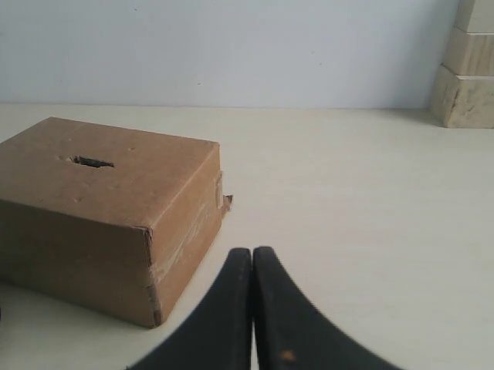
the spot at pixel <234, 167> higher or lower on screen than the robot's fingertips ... Higher.
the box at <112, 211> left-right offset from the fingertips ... Left: 9.3 centimetres.
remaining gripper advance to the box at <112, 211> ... 13.9 centimetres.
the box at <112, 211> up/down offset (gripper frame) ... Down: 4.6 centimetres.
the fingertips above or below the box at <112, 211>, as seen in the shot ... Below.
